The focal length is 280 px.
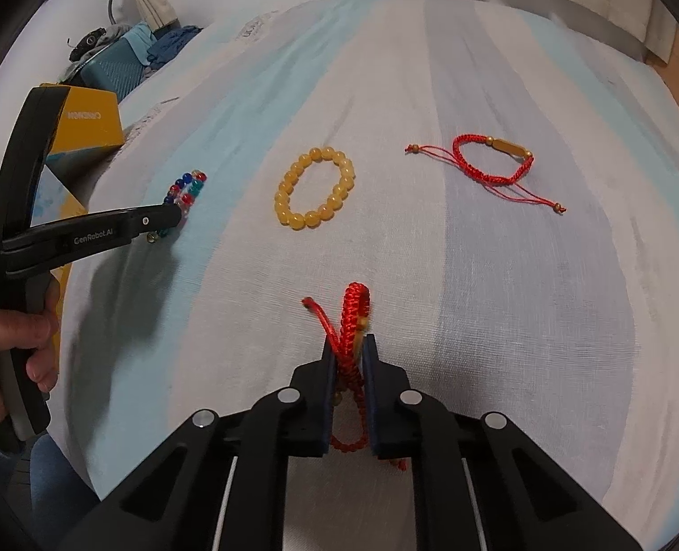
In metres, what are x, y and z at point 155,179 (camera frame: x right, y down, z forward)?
(-0.210, -0.109, 0.248)

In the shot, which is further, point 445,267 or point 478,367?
point 445,267

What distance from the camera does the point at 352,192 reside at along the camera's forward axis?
0.601 ft

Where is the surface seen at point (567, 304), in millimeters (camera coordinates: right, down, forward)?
(138, 18, 124)

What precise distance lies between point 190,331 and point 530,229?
234 millimetres

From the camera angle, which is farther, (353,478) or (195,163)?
(195,163)

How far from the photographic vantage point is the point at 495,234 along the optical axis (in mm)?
152

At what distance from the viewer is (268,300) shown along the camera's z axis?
0.16m

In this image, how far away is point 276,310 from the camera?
15.3 centimetres

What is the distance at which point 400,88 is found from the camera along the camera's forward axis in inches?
10.14

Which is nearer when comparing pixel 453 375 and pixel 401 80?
pixel 453 375

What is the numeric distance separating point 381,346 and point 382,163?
13.4 centimetres

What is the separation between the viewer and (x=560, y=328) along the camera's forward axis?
0.12 metres

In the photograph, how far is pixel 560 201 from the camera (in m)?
0.15

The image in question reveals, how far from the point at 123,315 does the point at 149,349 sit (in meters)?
0.05

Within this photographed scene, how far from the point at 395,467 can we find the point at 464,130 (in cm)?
26.0

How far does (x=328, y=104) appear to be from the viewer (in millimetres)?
256
